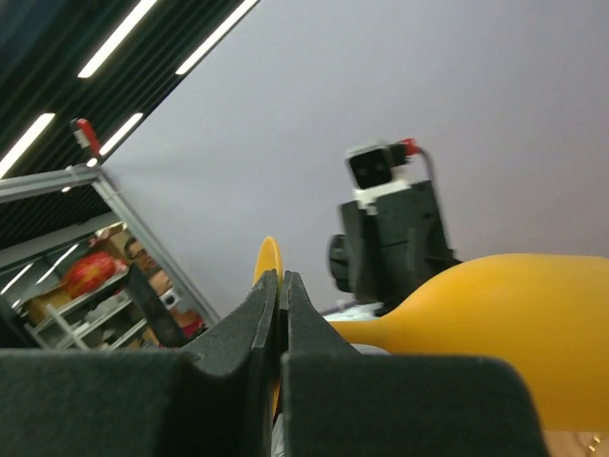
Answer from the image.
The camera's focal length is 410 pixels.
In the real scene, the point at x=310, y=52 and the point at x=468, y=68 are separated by 11.5 inches, point to point.
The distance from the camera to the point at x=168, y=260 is 38.1 inches.
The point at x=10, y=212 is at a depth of 139.2 inches.
